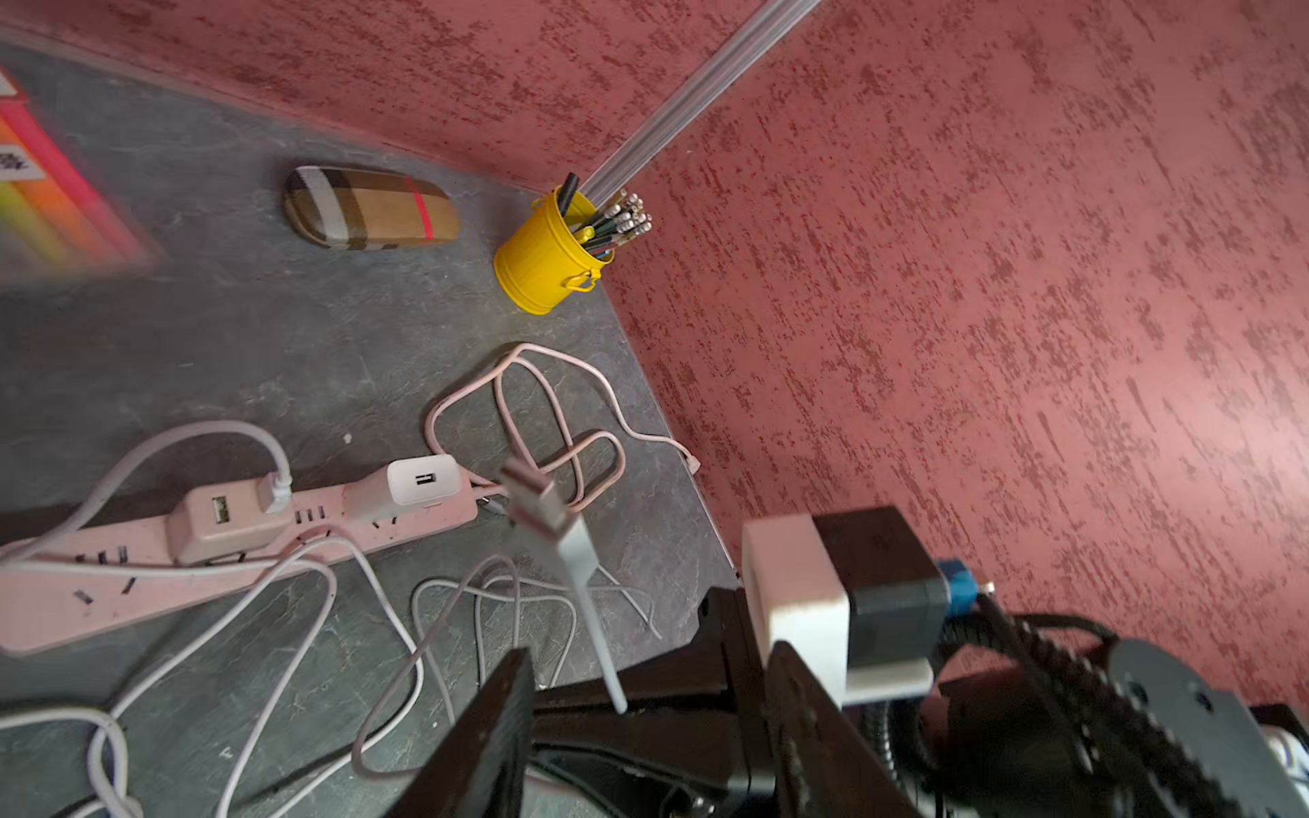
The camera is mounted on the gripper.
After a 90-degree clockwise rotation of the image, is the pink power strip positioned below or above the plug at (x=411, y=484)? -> Above
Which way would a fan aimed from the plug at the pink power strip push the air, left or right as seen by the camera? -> Left
